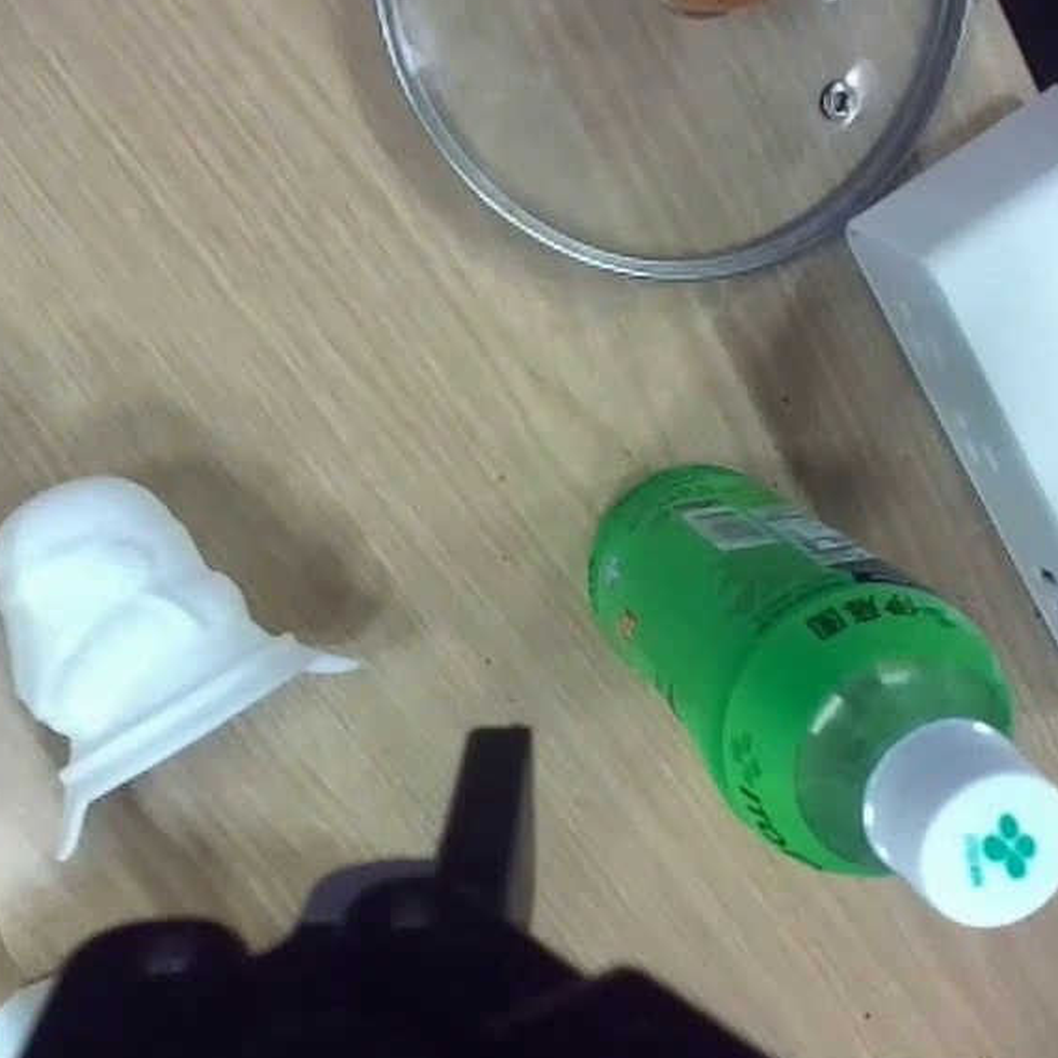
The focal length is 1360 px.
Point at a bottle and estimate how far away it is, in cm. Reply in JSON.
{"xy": [828, 677], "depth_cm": 27.5}
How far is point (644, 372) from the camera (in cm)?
42.4
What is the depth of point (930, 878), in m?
0.245
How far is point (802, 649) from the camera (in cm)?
28.2
